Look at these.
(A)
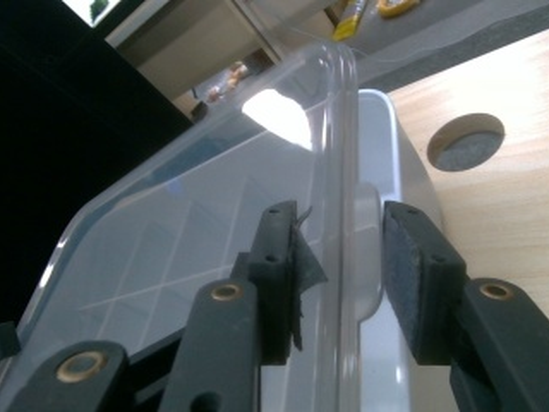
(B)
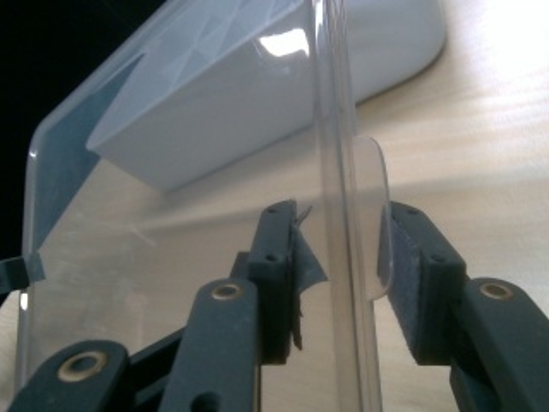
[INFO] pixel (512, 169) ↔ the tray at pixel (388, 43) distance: 10.3cm
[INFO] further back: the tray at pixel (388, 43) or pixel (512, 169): The tray at pixel (388, 43)
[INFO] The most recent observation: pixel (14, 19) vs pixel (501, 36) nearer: Pixel (501, 36)
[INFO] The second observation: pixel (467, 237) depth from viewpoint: 15.9cm
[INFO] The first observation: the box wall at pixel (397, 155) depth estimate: 17.9cm
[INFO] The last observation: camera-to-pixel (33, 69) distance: 149.1cm
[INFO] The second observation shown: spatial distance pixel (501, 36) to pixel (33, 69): 171.0cm
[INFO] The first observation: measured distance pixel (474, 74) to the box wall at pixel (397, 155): 14.3cm
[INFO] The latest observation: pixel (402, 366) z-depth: 14.8cm
